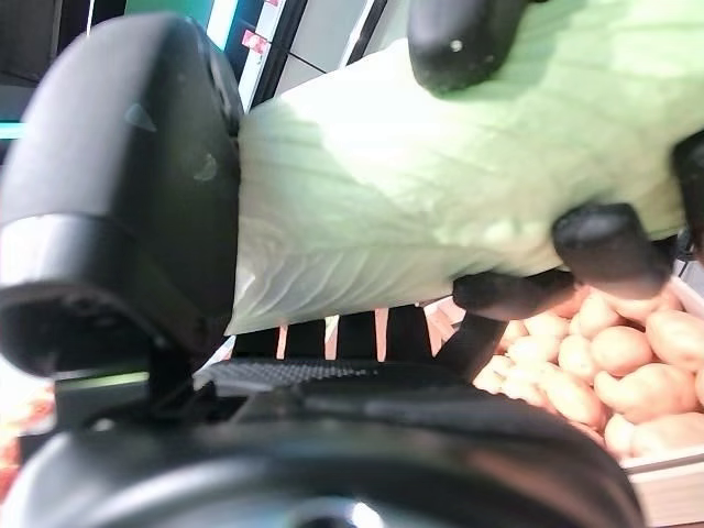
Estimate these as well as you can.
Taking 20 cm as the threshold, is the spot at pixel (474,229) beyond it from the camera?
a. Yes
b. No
b. No
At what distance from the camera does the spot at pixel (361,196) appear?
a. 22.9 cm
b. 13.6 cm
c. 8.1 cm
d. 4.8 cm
c. 8.1 cm
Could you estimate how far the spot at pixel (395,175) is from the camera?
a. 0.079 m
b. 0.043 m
a. 0.079 m
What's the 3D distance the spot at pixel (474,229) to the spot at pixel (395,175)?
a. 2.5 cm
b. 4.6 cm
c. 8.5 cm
a. 2.5 cm
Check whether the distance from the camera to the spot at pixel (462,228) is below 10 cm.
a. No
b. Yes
b. Yes
